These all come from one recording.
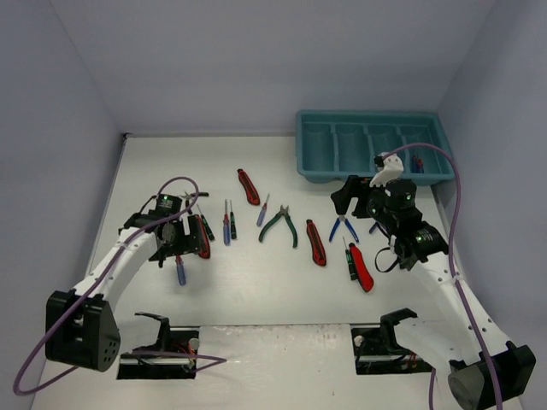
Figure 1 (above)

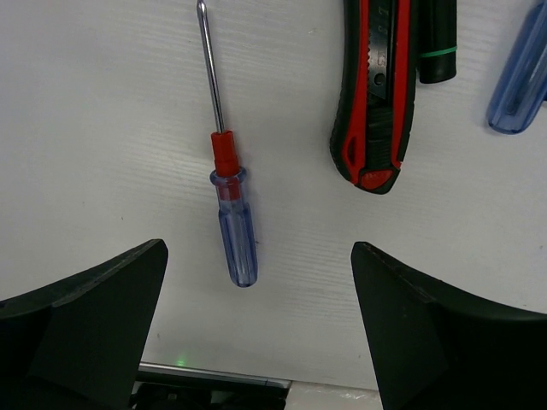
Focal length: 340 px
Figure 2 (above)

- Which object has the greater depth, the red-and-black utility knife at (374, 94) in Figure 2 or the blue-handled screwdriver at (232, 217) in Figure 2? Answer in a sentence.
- In terms of distance to the camera, between the red-and-black utility knife at (374, 94) in Figure 2 and the blue-handled screwdriver at (232, 217) in Figure 2 the larger belongs to the blue-handled screwdriver.
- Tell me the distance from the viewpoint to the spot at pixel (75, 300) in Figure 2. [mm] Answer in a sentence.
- The depth of the spot at pixel (75, 300) in Figure 2 is 82 mm.
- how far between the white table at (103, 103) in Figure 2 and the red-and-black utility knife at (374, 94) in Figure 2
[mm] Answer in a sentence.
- The Euclidean distance from the white table at (103, 103) in Figure 2 to the red-and-black utility knife at (374, 94) in Figure 2 measures 140 mm.
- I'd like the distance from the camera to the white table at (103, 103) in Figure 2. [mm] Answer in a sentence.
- Along the camera's viewing axis, the white table at (103, 103) in Figure 2 is 175 mm out.
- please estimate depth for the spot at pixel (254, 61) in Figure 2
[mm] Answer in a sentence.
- The spot at pixel (254, 61) in Figure 2 has a depth from the camera of 166 mm.
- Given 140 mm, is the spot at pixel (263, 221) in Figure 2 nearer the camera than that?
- No.
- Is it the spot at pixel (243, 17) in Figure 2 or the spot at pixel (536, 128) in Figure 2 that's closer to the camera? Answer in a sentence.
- Looking at the spot at pixel (243, 17) in Figure 2 and the spot at pixel (536, 128) in Figure 2, what sits nearer the lens is the spot at pixel (243, 17) in Figure 2.
